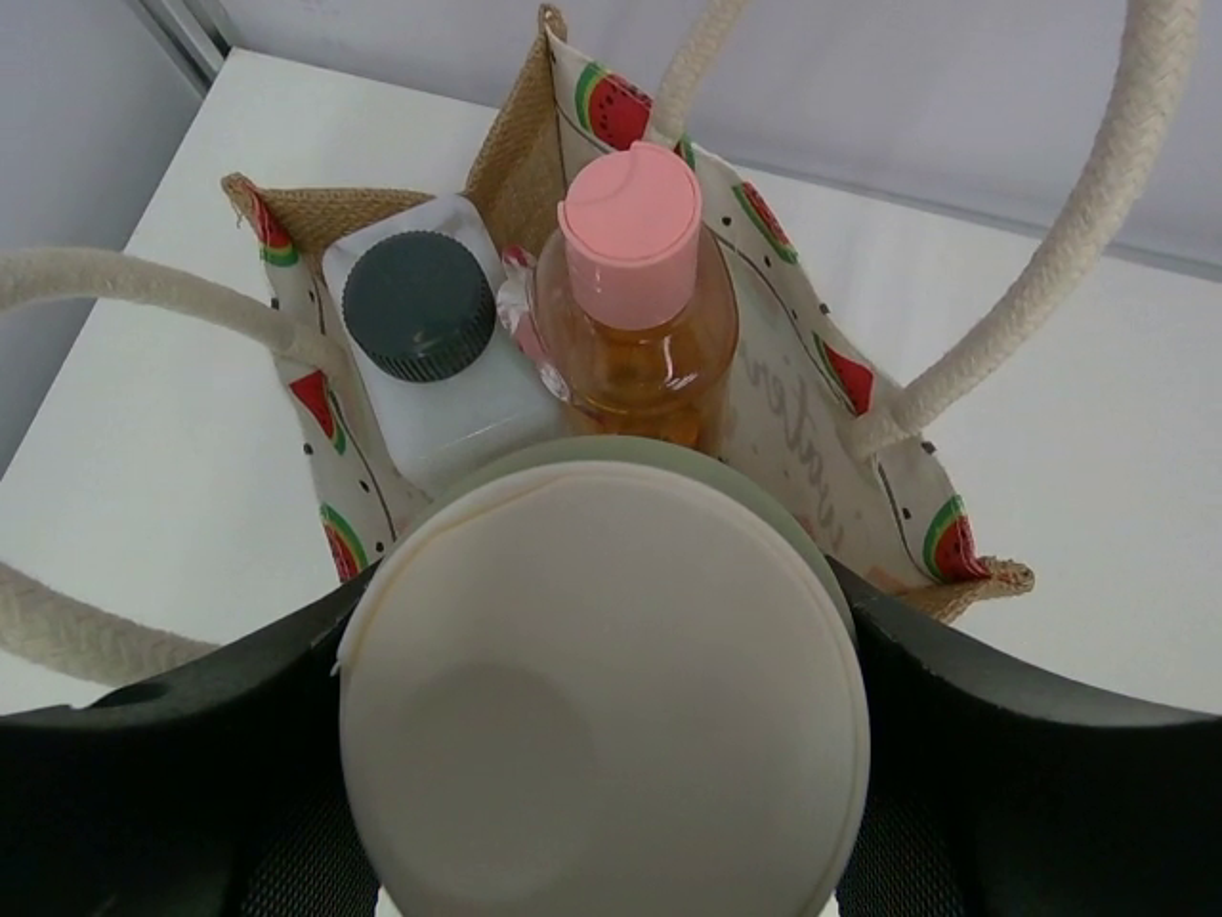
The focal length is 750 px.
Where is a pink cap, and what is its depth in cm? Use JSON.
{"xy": [631, 211], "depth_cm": 15.4}
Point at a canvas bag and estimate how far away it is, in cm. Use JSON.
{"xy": [825, 428], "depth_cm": 21.1}
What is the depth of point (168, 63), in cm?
41.7
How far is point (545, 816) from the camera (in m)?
0.077
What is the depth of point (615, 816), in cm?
7.7
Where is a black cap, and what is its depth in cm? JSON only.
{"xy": [417, 295], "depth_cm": 17.7}
